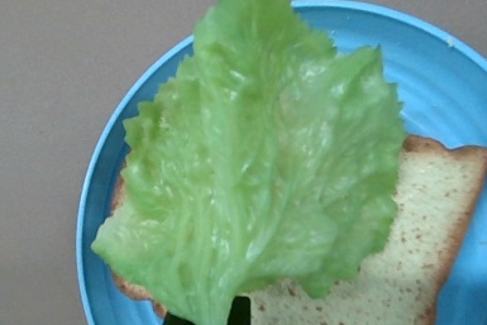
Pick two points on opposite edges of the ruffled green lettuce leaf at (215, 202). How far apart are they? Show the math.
Physical size: about 7.5 cm
Edge pixels: (125, 135), (329, 287)
Size in pixels = sqrt((329 - 125)^2 + (287 - 135)^2) = 254 px
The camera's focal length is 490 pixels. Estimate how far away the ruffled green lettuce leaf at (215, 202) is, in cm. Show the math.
Depth = focal length * physical size / size in pixels = 490 * 7.5 / 254 = 14.5 cm
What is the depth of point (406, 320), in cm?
18.4
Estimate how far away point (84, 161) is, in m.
0.251
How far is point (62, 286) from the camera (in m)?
0.247
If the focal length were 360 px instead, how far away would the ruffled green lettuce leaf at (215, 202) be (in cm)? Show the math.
Depth = focal length * physical size / size in pixels = 360 * 7.5 / 254 = 10.6 cm
